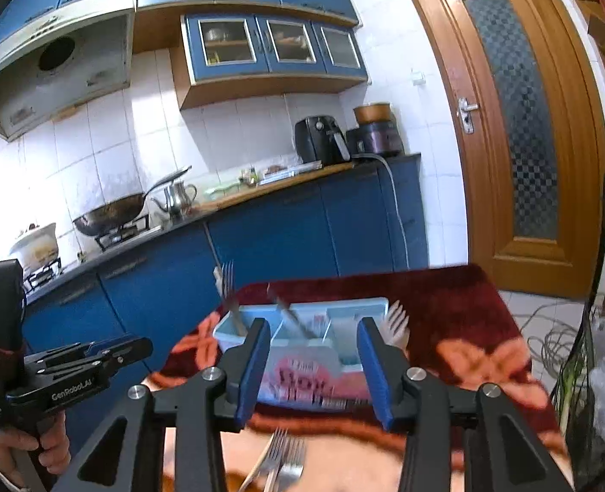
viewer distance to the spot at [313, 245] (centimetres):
103
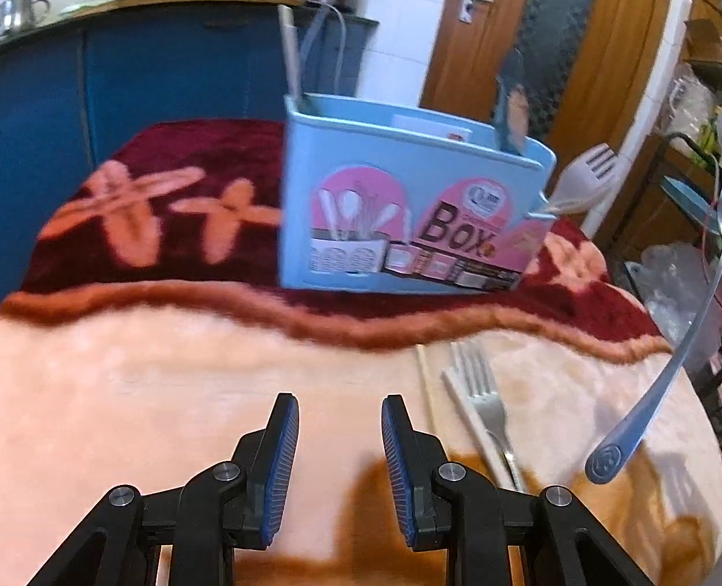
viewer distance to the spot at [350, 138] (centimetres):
16
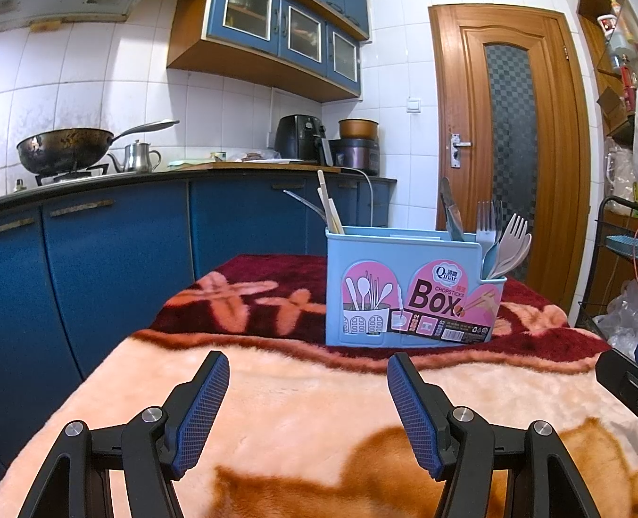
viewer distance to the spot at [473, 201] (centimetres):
131
